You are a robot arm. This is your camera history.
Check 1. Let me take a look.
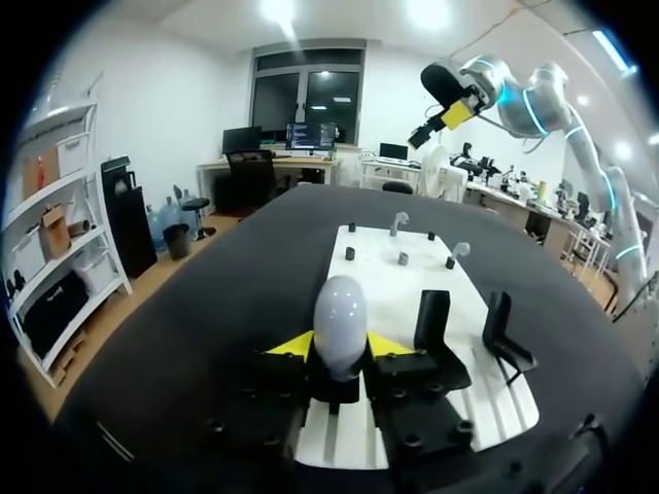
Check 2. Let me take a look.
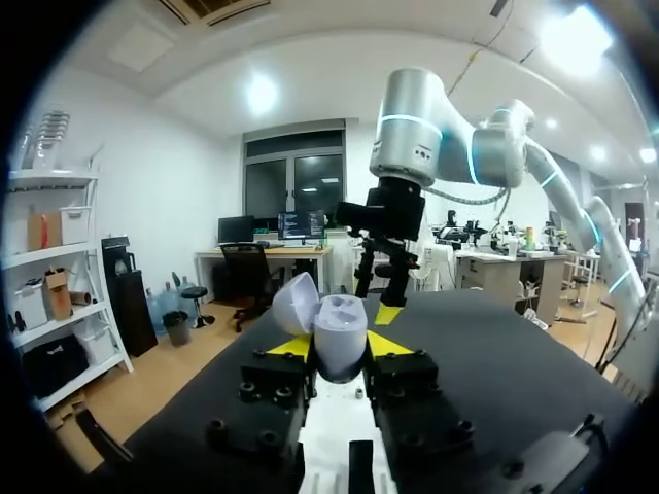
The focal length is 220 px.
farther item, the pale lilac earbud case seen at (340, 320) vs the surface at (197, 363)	the surface at (197, 363)
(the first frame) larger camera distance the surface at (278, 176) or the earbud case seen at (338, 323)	the surface at (278, 176)
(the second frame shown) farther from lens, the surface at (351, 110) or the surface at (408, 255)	the surface at (351, 110)
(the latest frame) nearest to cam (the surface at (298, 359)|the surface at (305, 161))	the surface at (298, 359)
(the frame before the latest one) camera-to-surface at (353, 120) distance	251.4 centimetres
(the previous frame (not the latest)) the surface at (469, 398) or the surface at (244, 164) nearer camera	the surface at (469, 398)
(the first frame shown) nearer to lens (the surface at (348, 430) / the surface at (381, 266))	the surface at (348, 430)
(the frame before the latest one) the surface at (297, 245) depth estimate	27.6 centimetres
